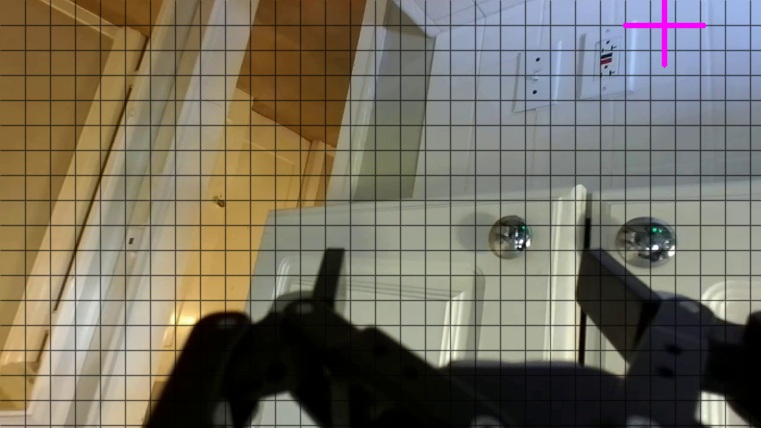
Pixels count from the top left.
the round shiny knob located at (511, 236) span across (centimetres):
2.9
